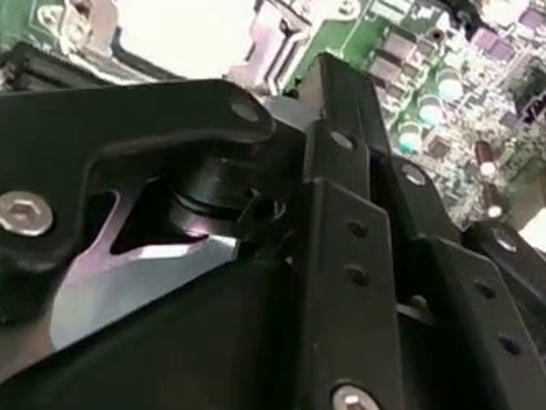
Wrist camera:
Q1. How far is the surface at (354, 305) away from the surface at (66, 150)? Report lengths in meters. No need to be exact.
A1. 0.04

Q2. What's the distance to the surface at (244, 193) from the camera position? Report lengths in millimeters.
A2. 110

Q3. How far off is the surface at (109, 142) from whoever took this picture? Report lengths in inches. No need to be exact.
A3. 3

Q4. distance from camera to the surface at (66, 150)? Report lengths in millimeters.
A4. 84

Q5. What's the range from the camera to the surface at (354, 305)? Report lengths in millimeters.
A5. 77

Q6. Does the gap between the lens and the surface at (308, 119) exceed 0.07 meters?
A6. yes

